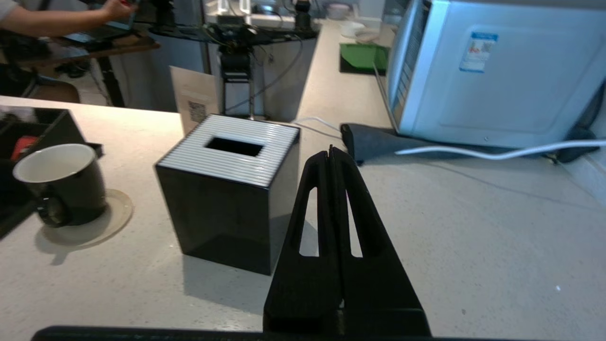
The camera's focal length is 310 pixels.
[request] length the black cup located at 61,185 please
Reply in plain English.
[reply] About 11.7 centimetres, I think.
